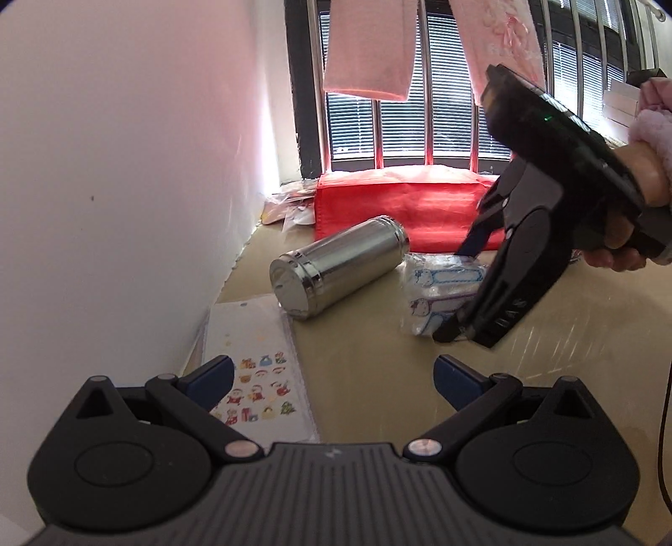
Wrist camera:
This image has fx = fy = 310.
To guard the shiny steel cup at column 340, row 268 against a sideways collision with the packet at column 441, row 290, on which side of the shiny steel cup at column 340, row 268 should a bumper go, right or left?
Right.

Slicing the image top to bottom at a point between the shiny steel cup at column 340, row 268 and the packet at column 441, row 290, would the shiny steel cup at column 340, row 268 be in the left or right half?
Left.

